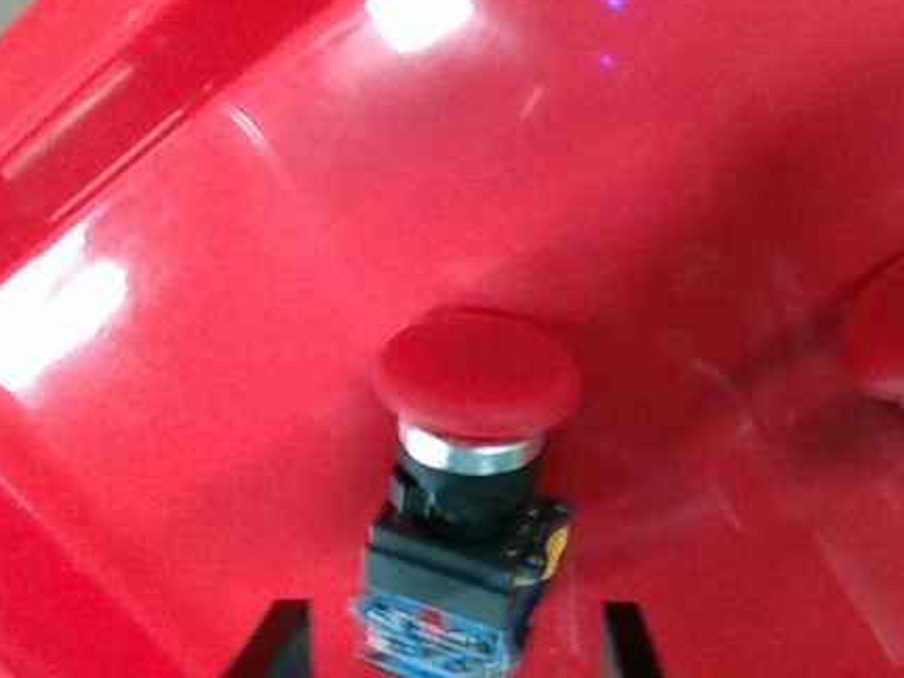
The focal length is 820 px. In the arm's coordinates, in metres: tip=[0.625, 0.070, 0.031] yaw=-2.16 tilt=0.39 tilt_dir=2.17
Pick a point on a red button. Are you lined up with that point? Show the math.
Red button: pixel (468, 495)
Spot straight below the gripper: (454, 642)
Gap right in the image: about 0.002 m
Gap up in the image: about 0.034 m
Image right, in the arm's axes = (cos(yaw), sin(yaw)) = (cos(-2.16), sin(-2.16)) = (-0.556, -0.831)
Image up, in the arm's axes = (-sin(yaw), cos(yaw)) = (0.831, -0.556)
Move = gap right * image right + gap up * image up = 0.002 * (-0.556, -0.831) + 0.034 * (0.831, -0.556) = (0.027, -0.021) m
Target = tip + move = (0.625, 0.070) + (0.027, -0.021) = (0.652, 0.049) m
Length of the move = sqrt(0.027^2 + (-0.021)^2) = 0.034 m
Lined up (within 0.02 m)? 0.034 >= 0.02, so no
